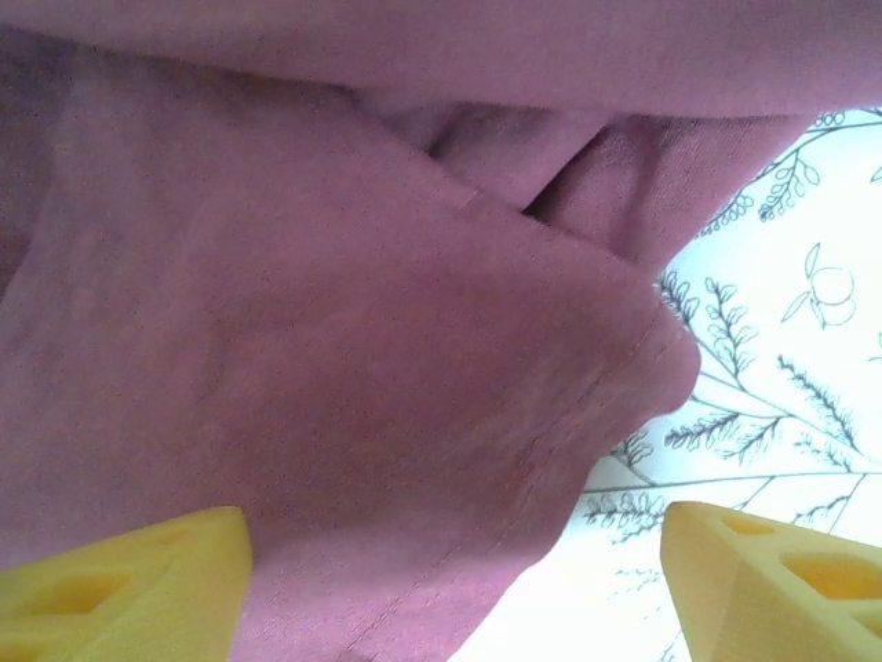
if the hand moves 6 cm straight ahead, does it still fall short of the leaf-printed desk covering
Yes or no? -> No
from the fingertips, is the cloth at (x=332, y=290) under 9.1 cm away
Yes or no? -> Yes
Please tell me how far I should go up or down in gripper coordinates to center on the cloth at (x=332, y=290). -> Up 3.3 cm
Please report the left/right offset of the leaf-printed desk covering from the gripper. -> Right 7.3 cm
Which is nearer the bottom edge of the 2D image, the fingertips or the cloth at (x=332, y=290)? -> The fingertips
